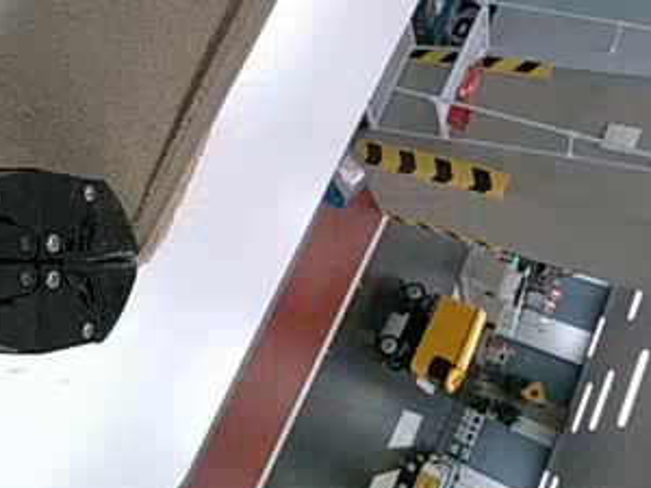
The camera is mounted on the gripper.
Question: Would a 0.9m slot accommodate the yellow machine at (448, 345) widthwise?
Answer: yes

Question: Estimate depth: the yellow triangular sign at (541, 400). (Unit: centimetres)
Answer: 356.4cm

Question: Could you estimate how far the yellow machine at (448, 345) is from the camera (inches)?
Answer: 154.2in

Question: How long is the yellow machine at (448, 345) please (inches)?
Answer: 27.6in

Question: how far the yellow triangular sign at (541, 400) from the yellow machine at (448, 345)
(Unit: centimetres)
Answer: 78.0cm

